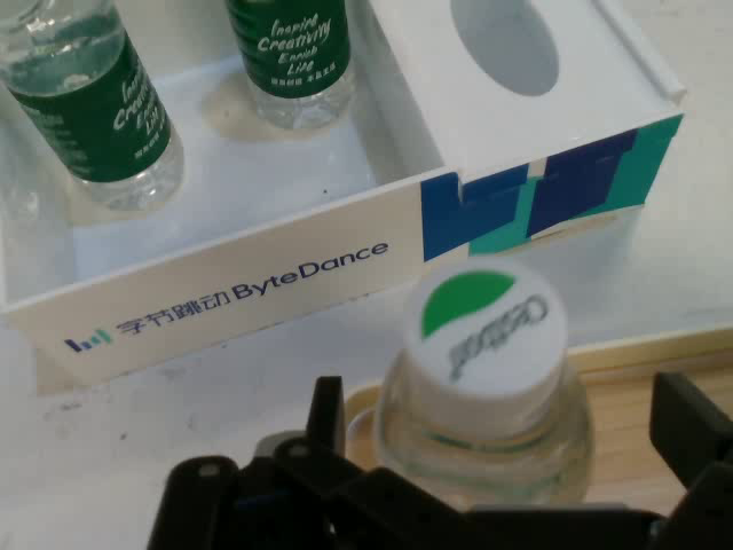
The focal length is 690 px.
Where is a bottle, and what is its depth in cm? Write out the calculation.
Pixel: (72, 69)
Opposite edges: (36, 125), (145, 72)
Size in pixels = sqrt((145 - 36)**2 + (125 - 72)**2) = 121 px
True size ~ 5.7 cm
Distance = focal length * true size / size in pixels = 690 * 5.7 / 121 = 32.5 cm
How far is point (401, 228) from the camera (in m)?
0.313
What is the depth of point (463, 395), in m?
0.126
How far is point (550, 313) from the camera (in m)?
0.131
